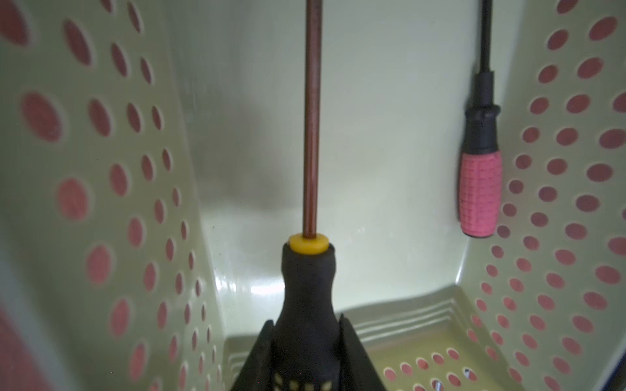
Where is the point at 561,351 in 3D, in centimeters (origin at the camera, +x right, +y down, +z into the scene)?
(14.4, 8.2, 12.4)

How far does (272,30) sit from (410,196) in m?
0.121

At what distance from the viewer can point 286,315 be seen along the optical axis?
0.075m

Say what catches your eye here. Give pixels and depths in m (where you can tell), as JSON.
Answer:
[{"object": "red-handled screwdriver", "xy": [479, 189], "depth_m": 0.137}, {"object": "black-and-yellow screwdriver", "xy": [306, 287]}]

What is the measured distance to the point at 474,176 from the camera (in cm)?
13.7

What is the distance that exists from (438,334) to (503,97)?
0.181 meters

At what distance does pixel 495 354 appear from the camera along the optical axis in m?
0.159

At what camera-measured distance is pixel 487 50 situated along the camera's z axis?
0.394ft

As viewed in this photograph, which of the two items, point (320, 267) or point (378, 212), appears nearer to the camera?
point (320, 267)

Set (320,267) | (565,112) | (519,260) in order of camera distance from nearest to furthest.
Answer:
(320,267) < (565,112) < (519,260)

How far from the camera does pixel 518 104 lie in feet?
0.429

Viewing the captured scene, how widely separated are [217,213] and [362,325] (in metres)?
0.141

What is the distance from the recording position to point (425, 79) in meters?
0.125

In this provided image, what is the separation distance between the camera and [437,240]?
6.57 inches

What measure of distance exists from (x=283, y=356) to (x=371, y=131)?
11.1 centimetres

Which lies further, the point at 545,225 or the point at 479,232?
the point at 479,232

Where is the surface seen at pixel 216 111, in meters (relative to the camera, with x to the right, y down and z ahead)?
(-0.045, -0.039, 0.106)

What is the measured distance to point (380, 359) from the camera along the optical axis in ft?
0.587
